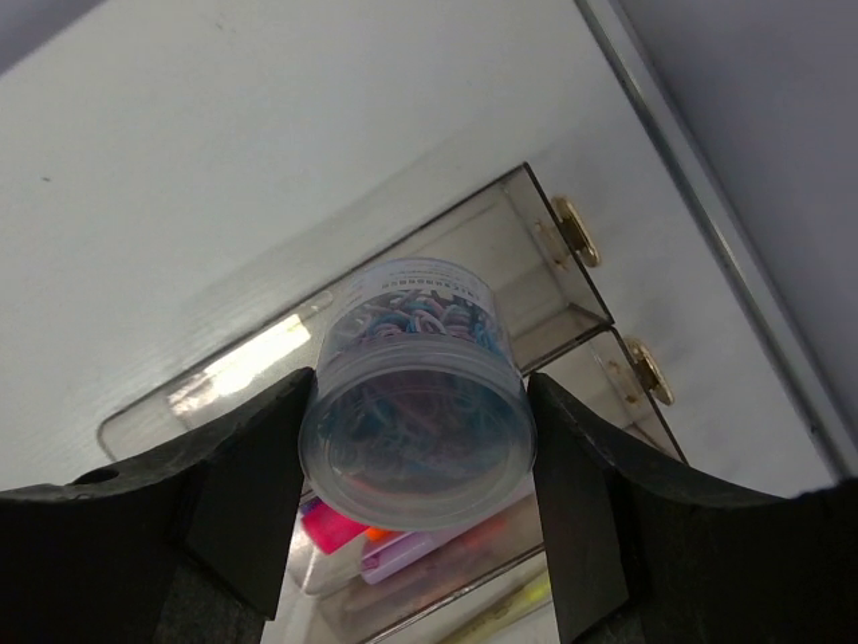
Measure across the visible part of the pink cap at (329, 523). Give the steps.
Actual span ≈ 2.6 cm
Endpoints: (313, 507), (348, 542)
Span in the image = √((348 - 313)² + (542 - 507)²) = 49 px
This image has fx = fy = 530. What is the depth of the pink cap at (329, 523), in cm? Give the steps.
Distance = focal length × actual span / span in the image = 530 × 2.6 / 49 = 28.1 cm
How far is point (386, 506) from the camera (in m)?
0.139
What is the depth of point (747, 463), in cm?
30.9
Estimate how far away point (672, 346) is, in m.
0.296
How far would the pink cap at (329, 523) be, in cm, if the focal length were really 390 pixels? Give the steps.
Distance = focal length × actual span / span in the image = 390 × 2.6 / 49 = 20.7 cm
